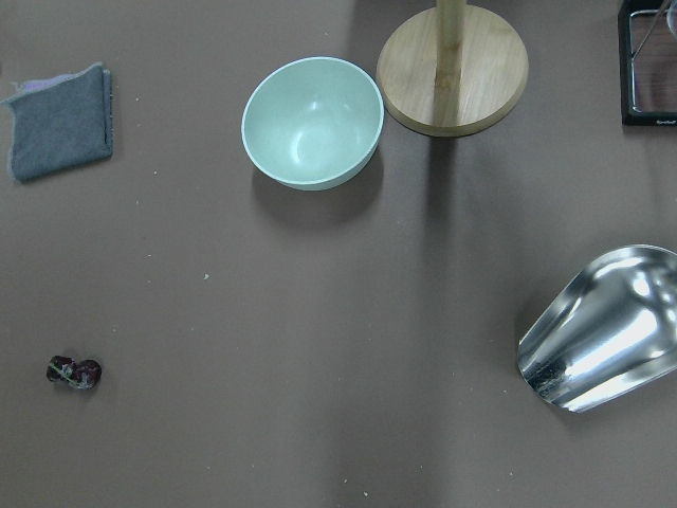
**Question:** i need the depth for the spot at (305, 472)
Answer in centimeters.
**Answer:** around 41.9cm

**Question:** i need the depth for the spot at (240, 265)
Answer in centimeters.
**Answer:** around 48.5cm

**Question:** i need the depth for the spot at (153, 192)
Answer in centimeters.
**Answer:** around 52.7cm

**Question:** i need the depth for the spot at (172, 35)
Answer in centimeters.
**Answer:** around 58.7cm

